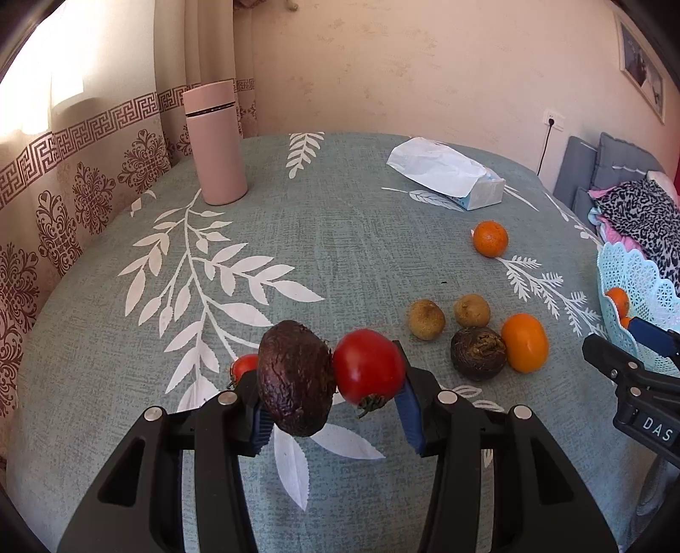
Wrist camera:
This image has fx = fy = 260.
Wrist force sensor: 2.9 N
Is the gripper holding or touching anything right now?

It seems to have a dark, wrinkled fruit and a red tomato between its jaws.

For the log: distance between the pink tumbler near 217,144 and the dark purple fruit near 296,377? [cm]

It comes to 29.6 centimetres.

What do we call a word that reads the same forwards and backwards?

It is called a palindrome.

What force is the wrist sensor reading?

2.9 N

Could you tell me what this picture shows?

A black robot gripper is over a table with a leaf-patterned cloth, where there are several fruits, a tall bottle, a tissue pack and a basket, with a curtain and a wall behind.

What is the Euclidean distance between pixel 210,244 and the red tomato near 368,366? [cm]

Straight line: 22.2 centimetres.

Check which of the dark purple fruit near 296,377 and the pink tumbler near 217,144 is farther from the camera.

The pink tumbler is further.

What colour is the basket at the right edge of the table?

The basket is light blue.

